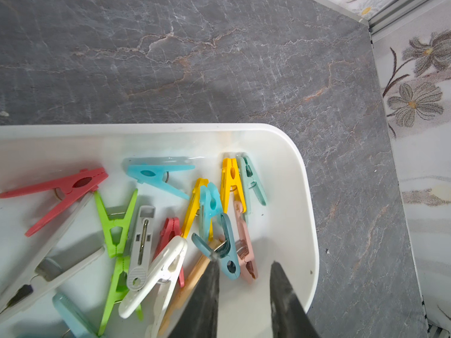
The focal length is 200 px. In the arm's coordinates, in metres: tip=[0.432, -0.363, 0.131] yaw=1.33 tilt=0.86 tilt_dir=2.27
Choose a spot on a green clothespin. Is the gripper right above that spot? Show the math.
Green clothespin: pixel (115, 248)
Going straight down, the gripper lands at: (185, 240)
Offset right in the image ≈ -0.047 m
Offset up in the image ≈ -0.003 m
Image right, in the arm's axes = (cos(yaw), sin(yaw)) = (cos(1.33), sin(1.33)) = (0.238, 0.971)
Image up, in the arm's axes = (-sin(yaw), cos(yaw)) = (-0.971, 0.238)
Move = offset right × image right + offset up × image up = -0.047 × (0.238, 0.971) + (-0.003) × (-0.971, 0.238) = (-0.008, -0.046) m
Target = tip + move = (0.432, -0.363) + (-0.008, -0.046) = (0.424, -0.409) m
Distance to move = √((-0.008)² + (-0.046)²) = 0.047 m
Lined up (within 0.02 m)? 0.047 ≥ 0.02, so no
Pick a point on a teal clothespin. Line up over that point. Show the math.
Teal clothespin: pixel (147, 173)
Going straight down, the gripper lands at: (185, 240)
Offset right in the image ≈ -0.030 m
Offset up in the image ≈ 0.049 m
Image right, in the arm's axes = (cos(yaw), sin(yaw)) = (cos(1.33), sin(1.33)) = (0.238, 0.971)
Image up, in the arm's axes = (-sin(yaw), cos(yaw)) = (-0.971, 0.238)
Move = offset right × image right + offset up × image up = -0.030 × (0.238, 0.971) + 0.049 × (-0.971, 0.238) = (-0.055, -0.017) m
Target = tip + move = (0.432, -0.363) + (-0.055, -0.017) = (0.377, -0.380) m
Distance to move = √((-0.055)² + (-0.017)²) = 0.058 m
Lined up already (within 0.02 m)? 0.058 ≥ 0.02, so no
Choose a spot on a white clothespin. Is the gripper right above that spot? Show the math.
White clothespin: pixel (43, 276)
Going straight down, the gripper lands at: (185, 240)
Offset right in the image ≈ -0.084 m
Offset up in the image ≈ -0.013 m
Image right, in the arm's axes = (cos(yaw), sin(yaw)) = (cos(1.33), sin(1.33)) = (0.238, 0.971)
Image up, in the arm's axes = (-sin(yaw), cos(yaw)) = (-0.971, 0.238)
Move = offset right × image right + offset up × image up = -0.084 × (0.238, 0.971) + (-0.013) × (-0.971, 0.238) = (-0.007, -0.085) m
Target = tip + move = (0.432, -0.363) + (-0.007, -0.085) = (0.425, -0.448) m
Distance to move = √((-0.007)² + (-0.085)²) = 0.085 m
Lined up (within 0.02 m)? 0.085 ≥ 0.02, so no
